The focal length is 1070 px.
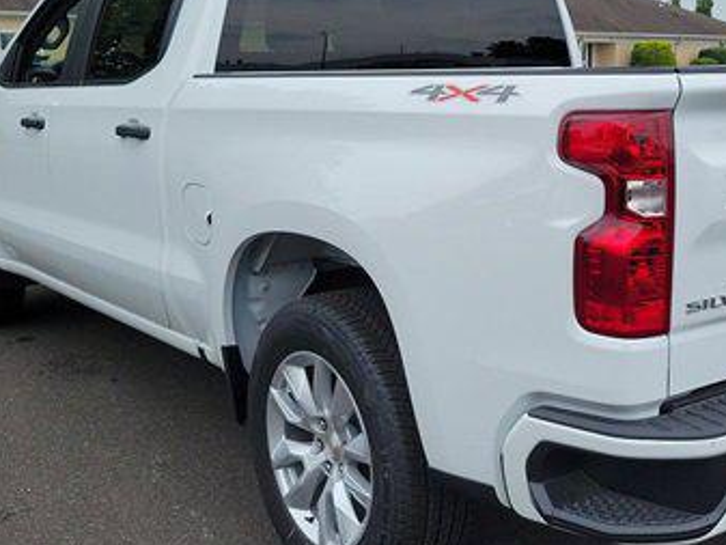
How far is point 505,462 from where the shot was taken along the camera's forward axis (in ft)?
7.98

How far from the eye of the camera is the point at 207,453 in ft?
14.0

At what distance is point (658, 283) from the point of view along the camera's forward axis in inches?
86.9

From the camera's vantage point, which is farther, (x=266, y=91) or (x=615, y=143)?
(x=266, y=91)

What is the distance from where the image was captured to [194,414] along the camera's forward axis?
471 centimetres

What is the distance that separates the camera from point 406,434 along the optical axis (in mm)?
2718

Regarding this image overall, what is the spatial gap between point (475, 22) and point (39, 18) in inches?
81.9

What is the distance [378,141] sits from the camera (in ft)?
9.05

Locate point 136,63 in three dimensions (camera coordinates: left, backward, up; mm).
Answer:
(843, -4103, 787)

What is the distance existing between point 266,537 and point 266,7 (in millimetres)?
1835

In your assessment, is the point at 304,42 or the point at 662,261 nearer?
the point at 662,261

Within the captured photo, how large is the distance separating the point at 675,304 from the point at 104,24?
9.81ft

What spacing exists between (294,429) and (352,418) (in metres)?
0.32

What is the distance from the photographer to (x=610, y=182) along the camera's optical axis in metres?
2.19

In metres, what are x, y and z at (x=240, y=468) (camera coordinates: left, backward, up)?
(0.45, -4.11, -0.73)

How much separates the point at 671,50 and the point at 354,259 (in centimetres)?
3807

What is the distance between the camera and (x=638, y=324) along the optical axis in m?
2.22

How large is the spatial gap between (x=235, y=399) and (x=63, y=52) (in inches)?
76.5

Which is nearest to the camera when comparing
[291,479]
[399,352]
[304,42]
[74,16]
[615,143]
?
[615,143]

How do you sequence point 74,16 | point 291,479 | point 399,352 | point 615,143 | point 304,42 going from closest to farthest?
1. point 615,143
2. point 399,352
3. point 291,479
4. point 304,42
5. point 74,16

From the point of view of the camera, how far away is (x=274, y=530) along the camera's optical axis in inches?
136

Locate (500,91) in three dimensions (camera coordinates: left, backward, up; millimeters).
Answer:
(-310, -2377, 408)

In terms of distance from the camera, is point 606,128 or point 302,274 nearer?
point 606,128
